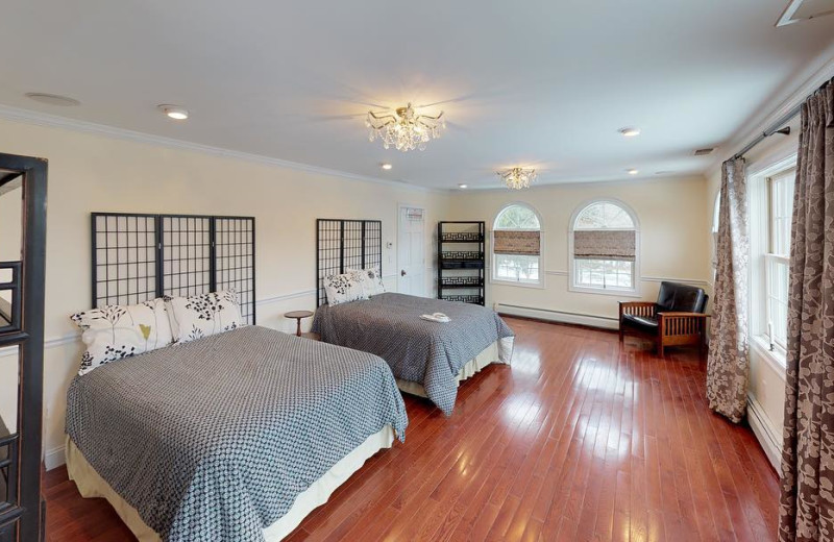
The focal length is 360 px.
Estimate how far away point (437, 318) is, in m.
3.84
